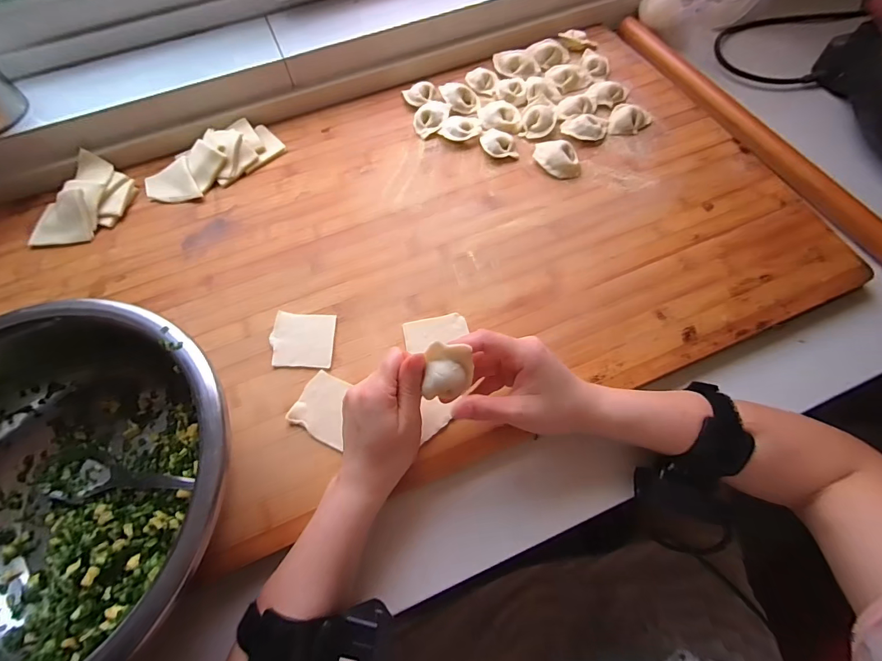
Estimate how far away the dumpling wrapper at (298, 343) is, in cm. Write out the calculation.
Endpoints: (268, 340), (334, 340)
Physical size ~ 6.4 cm
Size in pixels = 334 - 268 = 66 px
Focal length ~ 400 px
Depth = focal length * physical size / size in pixels = 400 * 6.4 / 66 = 38.8 cm
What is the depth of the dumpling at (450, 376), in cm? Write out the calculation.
Endpoints: (444, 343), (444, 403)
Physical size ~ 4.6 cm
Size in pixels = 403 - 343 = 60 px
Depth = focal length * physical size / size in pixels = 400 * 4.6 / 60 = 30.7 cm
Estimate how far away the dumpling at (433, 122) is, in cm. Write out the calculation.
Endpoints: (446, 103), (418, 136)
Physical size ~ 5.3 cm
Size in pixels = sqrt((446 - 418)**2 + (136 - 103)**2) = 43 px
Depth = focal length * physical size / size in pixels = 400 * 5.3 / 43 = 49.3 cm
